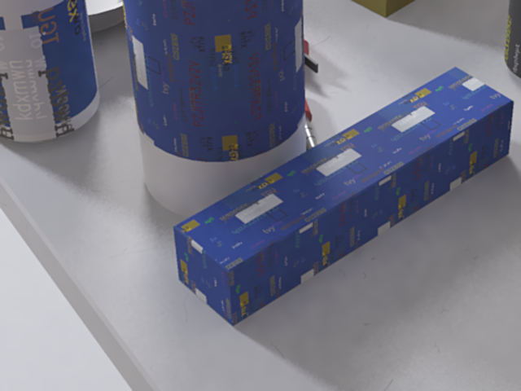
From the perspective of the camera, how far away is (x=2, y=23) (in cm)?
70.8

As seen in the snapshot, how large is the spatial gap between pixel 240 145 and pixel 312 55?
157 mm

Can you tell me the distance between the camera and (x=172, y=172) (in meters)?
0.70

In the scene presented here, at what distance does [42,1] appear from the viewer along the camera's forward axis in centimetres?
70.5

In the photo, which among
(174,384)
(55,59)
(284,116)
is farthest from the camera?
(55,59)

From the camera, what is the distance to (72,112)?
757mm

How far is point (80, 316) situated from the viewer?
2.292 feet

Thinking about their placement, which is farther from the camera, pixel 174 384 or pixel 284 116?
pixel 284 116

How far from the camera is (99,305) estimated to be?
0.67 metres

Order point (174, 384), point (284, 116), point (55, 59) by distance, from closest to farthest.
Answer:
point (174, 384)
point (284, 116)
point (55, 59)

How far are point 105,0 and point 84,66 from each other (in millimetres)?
128

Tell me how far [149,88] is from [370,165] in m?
0.12

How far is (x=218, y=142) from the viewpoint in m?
0.68

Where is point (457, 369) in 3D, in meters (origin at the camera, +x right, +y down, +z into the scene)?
(0.090, 0.079, 0.629)

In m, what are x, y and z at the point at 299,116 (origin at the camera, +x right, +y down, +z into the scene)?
(0.020, -0.040, 0.702)

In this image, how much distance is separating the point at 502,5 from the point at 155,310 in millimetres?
325

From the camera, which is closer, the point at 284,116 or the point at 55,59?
the point at 284,116

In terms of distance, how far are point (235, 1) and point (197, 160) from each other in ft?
0.31

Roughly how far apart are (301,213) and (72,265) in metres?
0.12

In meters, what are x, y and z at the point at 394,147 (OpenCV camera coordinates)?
(0.067, -0.024, 0.693)

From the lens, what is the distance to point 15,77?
73.0 cm

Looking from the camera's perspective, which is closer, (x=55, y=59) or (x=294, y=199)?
(x=294, y=199)

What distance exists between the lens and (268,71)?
660 millimetres
